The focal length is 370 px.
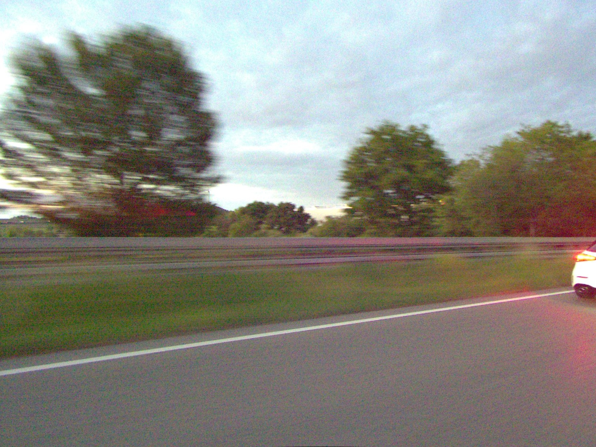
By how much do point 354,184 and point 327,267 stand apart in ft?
64.8

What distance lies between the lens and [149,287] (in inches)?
250

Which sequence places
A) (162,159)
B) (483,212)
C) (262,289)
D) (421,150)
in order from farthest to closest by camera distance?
(483,212) → (421,150) → (162,159) → (262,289)

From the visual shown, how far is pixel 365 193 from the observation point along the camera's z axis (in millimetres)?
26936

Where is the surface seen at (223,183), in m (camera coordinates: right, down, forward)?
(-4.19, -2.16, 21.14)

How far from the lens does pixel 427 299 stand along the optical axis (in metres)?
6.87

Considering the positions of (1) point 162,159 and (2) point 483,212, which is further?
(2) point 483,212

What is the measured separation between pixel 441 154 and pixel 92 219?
73.4 feet

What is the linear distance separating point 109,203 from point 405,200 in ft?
63.7

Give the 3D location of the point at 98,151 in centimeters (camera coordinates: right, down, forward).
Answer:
(-863, -300, 1667)

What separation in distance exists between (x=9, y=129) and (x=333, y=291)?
669 inches

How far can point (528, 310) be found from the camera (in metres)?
6.23

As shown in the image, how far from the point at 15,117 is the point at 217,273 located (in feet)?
51.2

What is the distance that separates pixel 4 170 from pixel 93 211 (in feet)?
11.6

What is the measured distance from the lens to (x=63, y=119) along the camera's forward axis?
1607 centimetres

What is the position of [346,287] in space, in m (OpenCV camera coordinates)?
(0.93, 1.16, 6.91)

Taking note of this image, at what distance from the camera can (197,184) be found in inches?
774

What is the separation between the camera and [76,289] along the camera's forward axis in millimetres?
5700

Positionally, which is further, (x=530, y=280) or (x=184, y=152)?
(x=184, y=152)

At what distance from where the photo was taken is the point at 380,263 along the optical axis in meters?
9.03

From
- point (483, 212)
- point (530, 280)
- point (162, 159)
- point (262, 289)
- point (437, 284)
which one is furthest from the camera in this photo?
point (483, 212)

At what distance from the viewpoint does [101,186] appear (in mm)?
20108
